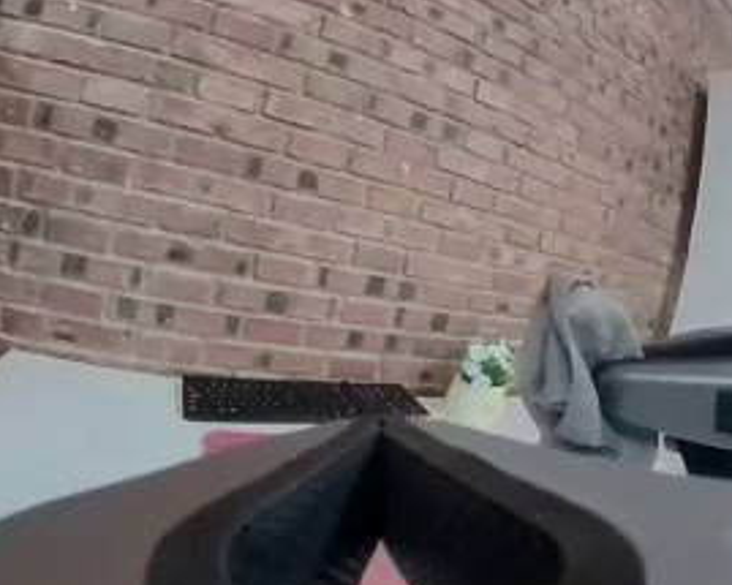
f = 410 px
From where the picture was taken, the grey cloth near (578, 341) is about 0.176 metres away.
From where the picture was taken, the black keyboard near (306, 401) is about 0.719 metres away.
From where the picture was taken, the spot at pixel (600, 36) is about 0.925 metres away.
From where the picture was taken, the spot at pixel (55, 257) is about 0.595 metres away.
